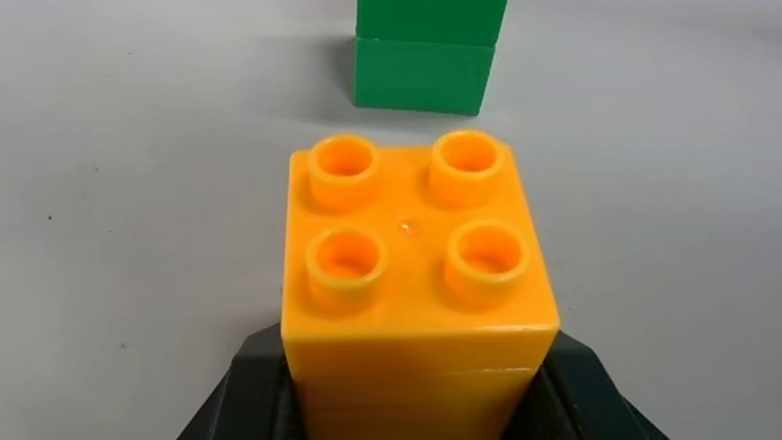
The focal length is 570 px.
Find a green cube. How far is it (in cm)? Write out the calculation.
Location: (401, 75)
Edges: (356, 72), (486, 80)
Size in the image = √((486 − 356)² + (80 − 72)²) = 130 px
True size ≈ 3.0 cm
Depth = focal length × true size ÷ size in the image = 570 × 3.0 ÷ 130 = 13.2 cm
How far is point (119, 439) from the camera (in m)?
0.088
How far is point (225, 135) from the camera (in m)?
0.130
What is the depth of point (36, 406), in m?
0.093
